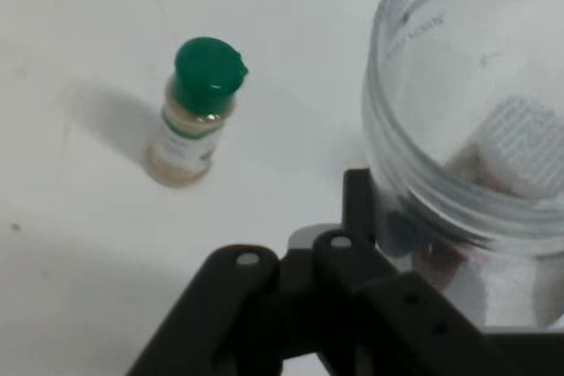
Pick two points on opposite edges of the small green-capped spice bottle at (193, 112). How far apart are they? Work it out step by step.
True size ≈ 3.2 cm
Endpoints: (165, 101), (222, 124)
Size in pixels = √((222 − 165)² + (124 − 101)²) = 61 px
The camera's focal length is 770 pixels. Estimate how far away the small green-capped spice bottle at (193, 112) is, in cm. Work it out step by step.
Distance = focal length × true size ÷ size in pixels = 770 × 3.2 ÷ 61 = 40.4 cm
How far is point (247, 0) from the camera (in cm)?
56.7
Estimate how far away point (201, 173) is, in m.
0.468
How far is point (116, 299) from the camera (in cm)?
42.1
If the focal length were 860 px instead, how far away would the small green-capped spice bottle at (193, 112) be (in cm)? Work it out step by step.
Distance = focal length × true size ÷ size in pixels = 860 × 3.2 ÷ 61 = 45.1 cm
